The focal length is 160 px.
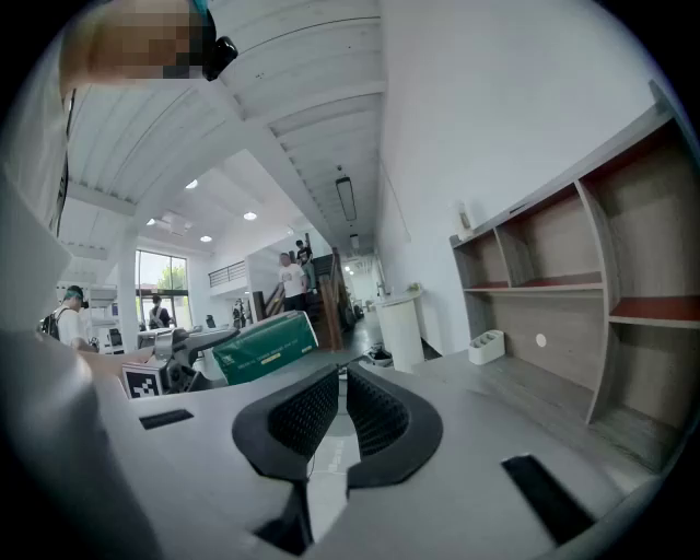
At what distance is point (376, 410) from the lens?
0.073 metres

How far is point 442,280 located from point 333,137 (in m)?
2.015

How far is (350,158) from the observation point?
2021 mm

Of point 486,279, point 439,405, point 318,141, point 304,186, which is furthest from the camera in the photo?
point 304,186

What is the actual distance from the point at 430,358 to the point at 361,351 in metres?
1.175

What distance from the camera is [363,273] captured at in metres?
5.300

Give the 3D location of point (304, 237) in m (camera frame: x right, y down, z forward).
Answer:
(-1.317, -1.278, 4.752)

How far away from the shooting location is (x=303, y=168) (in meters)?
2.041

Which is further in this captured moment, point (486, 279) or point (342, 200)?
point (342, 200)

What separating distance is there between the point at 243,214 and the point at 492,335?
4.636m

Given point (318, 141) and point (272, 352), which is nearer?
point (272, 352)

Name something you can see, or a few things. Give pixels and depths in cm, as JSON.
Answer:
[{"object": "pack", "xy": [269, 343], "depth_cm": 23.5}]

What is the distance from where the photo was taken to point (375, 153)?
6.556 ft

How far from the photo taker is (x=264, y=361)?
22.6 centimetres

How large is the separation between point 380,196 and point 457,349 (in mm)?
2726

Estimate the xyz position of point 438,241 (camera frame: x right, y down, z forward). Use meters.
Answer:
(0.672, -0.299, 1.142)

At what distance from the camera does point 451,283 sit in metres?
1.075

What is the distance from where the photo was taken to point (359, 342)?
2951 millimetres
